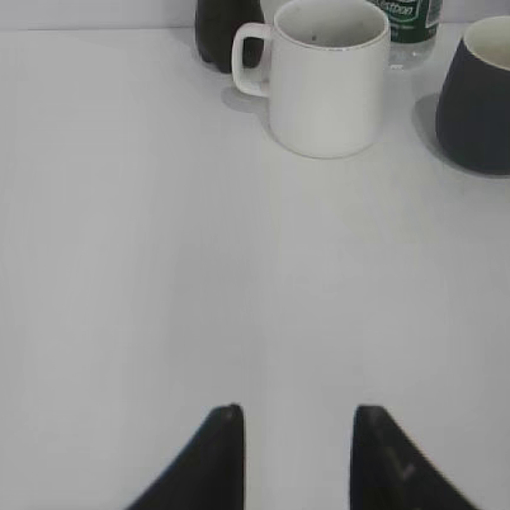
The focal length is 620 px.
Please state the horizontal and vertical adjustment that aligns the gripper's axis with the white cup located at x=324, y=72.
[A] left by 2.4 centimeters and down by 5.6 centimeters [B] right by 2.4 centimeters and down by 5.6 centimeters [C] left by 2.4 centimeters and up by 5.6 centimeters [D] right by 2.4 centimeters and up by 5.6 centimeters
D
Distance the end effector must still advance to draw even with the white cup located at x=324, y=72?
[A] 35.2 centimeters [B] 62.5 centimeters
A
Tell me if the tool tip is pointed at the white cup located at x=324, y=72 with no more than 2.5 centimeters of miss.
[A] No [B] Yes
A
